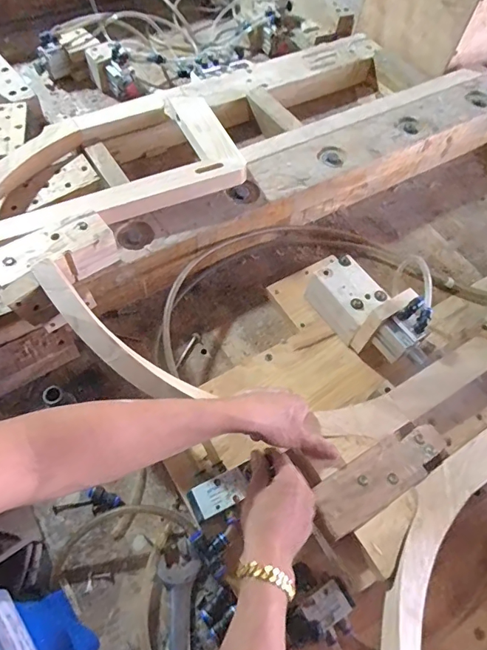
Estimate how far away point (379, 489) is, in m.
0.50
